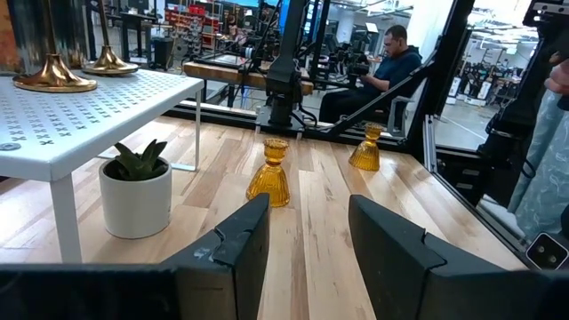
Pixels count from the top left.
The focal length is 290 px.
the green plant located at column 135, row 191 side-to-side offset: 175mm to the left
end effector to the green plant located at column 135, row 191 axial: 185mm
